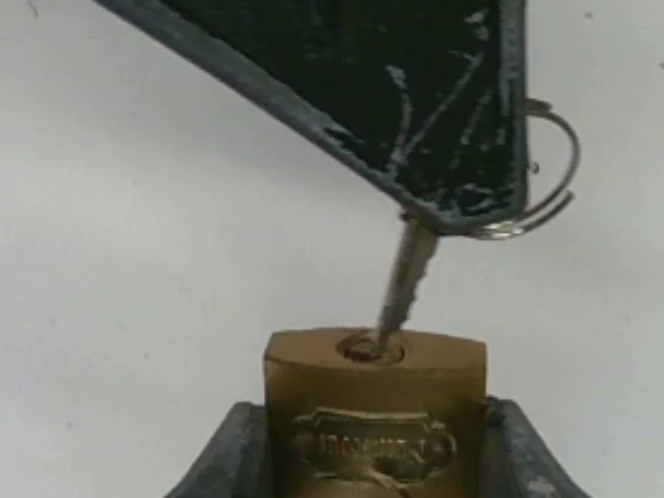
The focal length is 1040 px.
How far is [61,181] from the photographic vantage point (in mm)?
418

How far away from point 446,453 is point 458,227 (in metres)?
0.030

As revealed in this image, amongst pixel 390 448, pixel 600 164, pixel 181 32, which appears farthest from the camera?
pixel 600 164

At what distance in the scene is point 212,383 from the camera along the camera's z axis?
0.398 m

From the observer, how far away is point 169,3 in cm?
10.6

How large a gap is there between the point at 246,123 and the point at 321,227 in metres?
0.046

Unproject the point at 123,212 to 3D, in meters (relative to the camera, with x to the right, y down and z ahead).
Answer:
(-0.079, -0.014, 0.407)

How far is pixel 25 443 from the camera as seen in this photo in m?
0.444

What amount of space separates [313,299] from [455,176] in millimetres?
250

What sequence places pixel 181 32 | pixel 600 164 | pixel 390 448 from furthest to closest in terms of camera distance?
pixel 600 164, pixel 390 448, pixel 181 32

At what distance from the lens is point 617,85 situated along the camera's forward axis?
0.317m

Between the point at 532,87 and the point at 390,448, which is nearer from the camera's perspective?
the point at 390,448

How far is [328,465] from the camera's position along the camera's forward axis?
13.8cm

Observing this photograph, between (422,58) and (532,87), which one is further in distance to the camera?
(532,87)

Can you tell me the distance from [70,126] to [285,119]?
0.313m

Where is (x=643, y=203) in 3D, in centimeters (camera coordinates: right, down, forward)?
(9.7, -1.4, 31.8)

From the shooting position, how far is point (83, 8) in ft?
1.321

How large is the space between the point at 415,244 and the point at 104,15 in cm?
29.0

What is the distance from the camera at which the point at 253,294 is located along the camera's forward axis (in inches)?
15.16

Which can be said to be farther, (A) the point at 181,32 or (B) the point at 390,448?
(B) the point at 390,448

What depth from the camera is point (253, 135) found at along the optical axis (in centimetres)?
37.7

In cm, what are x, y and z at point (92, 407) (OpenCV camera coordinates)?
(-9.6, 6.5, 42.6)

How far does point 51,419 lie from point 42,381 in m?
0.016
